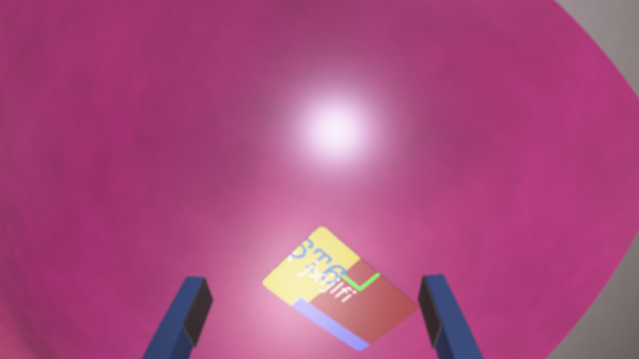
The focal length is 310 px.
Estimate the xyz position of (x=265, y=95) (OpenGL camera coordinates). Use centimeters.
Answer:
(-2.7, 4.1, -14.6)

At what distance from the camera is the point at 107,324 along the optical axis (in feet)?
0.651

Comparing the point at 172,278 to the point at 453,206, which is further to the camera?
the point at 172,278

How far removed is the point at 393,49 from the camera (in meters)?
0.137

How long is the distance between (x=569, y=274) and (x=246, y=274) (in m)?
0.231

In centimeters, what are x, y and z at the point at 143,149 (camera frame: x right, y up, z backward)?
(-10.2, 1.8, -15.6)

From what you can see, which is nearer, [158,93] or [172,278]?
[158,93]

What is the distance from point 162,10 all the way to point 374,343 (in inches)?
9.61

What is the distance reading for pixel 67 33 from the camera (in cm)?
13.7

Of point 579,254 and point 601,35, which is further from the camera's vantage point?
point 601,35

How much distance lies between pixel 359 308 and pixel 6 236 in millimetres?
337

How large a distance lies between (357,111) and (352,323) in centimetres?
12.9

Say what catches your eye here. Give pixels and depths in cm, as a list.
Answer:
- card (338,290): 17.3 cm

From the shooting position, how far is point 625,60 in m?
0.798

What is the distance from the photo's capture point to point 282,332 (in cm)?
18.5

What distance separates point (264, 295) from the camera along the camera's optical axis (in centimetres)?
17.7

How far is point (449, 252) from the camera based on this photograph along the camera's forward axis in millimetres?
164

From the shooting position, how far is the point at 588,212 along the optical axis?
0.501 ft
